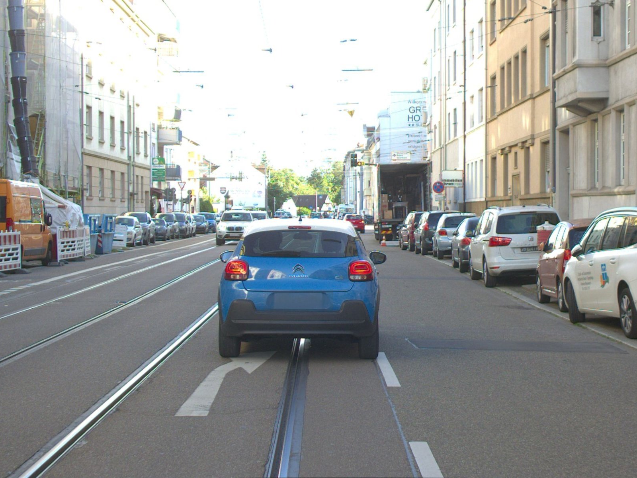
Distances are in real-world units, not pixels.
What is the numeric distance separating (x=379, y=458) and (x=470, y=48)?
2648 inches

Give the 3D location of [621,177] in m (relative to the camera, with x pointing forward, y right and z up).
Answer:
(35.34, 7.88, 1.58)

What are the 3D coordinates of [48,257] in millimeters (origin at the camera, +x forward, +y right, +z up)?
(38241, -7553, -518)

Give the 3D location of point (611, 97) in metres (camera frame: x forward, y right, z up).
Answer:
(35.30, 7.62, 3.64)

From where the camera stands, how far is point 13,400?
1125 cm

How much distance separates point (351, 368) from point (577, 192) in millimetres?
30168

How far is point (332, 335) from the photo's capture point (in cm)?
1355

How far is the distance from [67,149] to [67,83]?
2.61m

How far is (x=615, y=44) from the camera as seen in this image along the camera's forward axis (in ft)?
116

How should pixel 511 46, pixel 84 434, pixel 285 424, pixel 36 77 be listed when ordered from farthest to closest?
1. pixel 511 46
2. pixel 36 77
3. pixel 285 424
4. pixel 84 434

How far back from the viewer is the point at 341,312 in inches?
531

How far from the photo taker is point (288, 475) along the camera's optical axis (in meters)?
8.35

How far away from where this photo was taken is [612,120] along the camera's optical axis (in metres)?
36.2

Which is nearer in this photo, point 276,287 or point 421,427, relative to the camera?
point 421,427

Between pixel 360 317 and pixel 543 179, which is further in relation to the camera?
pixel 543 179

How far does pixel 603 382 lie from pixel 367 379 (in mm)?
2322

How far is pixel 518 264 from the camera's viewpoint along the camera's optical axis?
28849mm

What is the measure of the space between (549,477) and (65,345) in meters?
8.93

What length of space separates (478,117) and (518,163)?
14.6 m

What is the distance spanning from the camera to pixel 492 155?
63.6 meters

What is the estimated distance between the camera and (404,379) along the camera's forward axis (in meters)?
12.9

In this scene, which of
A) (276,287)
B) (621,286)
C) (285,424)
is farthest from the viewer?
(621,286)

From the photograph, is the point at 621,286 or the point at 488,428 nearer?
the point at 488,428
